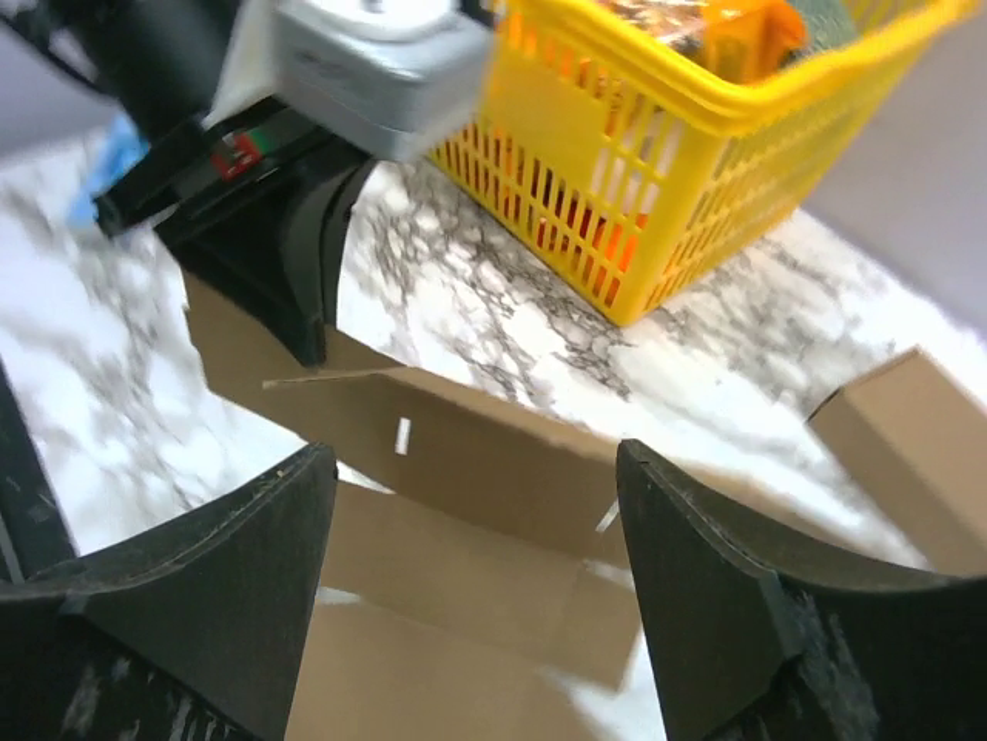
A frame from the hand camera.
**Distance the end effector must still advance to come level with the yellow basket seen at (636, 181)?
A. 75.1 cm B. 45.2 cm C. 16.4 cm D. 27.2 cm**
D. 27.2 cm

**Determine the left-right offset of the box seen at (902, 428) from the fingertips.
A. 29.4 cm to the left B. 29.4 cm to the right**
B. 29.4 cm to the right

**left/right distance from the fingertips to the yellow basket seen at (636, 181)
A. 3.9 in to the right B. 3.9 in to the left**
A. 3.9 in to the right

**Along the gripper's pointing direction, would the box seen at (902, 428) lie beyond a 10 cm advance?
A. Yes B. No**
A. Yes

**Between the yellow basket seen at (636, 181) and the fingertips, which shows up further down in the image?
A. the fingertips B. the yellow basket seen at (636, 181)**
A. the fingertips

